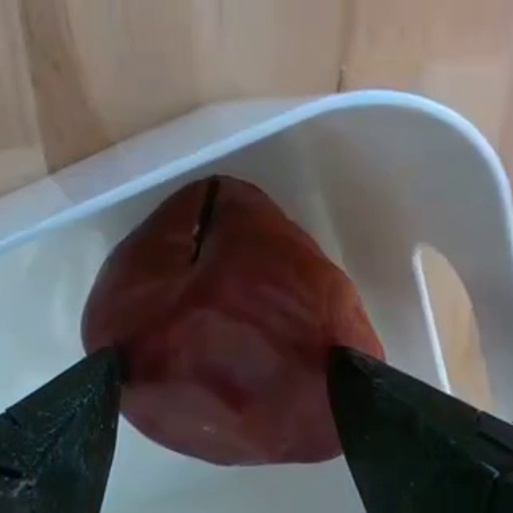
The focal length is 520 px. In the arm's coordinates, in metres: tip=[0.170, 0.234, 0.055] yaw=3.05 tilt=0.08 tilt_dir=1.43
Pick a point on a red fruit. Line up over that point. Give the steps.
Red fruit: pixel (225, 303)
Where the gripper would land: (241, 378)
Error right in the picture ≈ -0.003 m
Error up in the picture ≈ 0.016 m
Picture right, in the arm's axes = (cos(yaw), sin(yaw)) = (cos(3.05), sin(3.05)) = (-0.996, 0.091)
Picture up, in the arm's axes = (-sin(yaw), cos(yaw)) = (-0.091, -0.996)
Move = error right × picture right + error up × picture up = -0.003 × (-0.996, 0.091) + 0.016 × (-0.091, -0.996) = (0.002, -0.016) m
Goal = tip + move = (0.170, 0.234) + (0.002, -0.016) = (0.172, 0.218) m
Distance to move = √(0.002² + (-0.016)²) = 0.016 m
Lined up before moving (within 0.02 m)? 0.016 < 0.02, so yes
